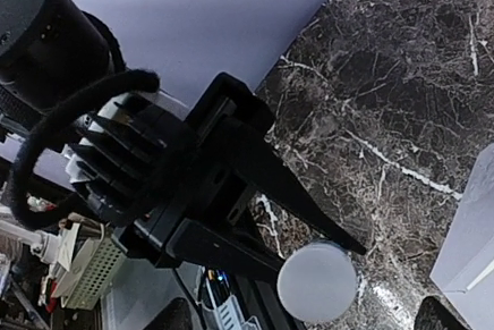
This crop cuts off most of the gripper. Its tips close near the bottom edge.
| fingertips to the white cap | 0.5 inches |
